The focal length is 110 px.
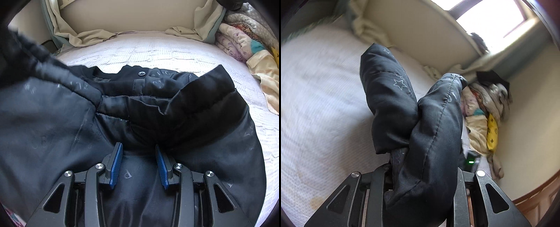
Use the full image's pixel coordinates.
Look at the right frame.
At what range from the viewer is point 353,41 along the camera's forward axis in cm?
40.3

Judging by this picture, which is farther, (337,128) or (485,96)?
(485,96)

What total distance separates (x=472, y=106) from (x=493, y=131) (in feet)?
0.965

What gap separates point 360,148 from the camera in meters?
0.214

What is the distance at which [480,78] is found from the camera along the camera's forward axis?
0.776 metres

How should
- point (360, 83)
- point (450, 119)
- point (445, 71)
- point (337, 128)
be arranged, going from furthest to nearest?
point (445, 71), point (360, 83), point (337, 128), point (450, 119)

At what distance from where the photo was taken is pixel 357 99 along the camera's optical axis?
277mm

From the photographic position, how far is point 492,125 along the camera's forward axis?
76.5 centimetres

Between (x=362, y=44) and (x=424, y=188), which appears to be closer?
(x=424, y=188)

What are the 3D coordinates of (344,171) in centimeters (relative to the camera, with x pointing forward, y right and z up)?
(15.9, -14.6, -10.6)

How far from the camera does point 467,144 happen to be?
2.026 feet

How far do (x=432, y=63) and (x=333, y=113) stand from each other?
0.933 m

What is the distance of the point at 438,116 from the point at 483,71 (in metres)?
1.013

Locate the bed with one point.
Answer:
(324, 104)

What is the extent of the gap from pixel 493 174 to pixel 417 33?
1.284m

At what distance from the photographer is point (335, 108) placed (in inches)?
8.36

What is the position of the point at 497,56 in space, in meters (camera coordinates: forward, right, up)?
(0.667, 0.736, 0.575)

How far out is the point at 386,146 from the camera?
8.1 cm
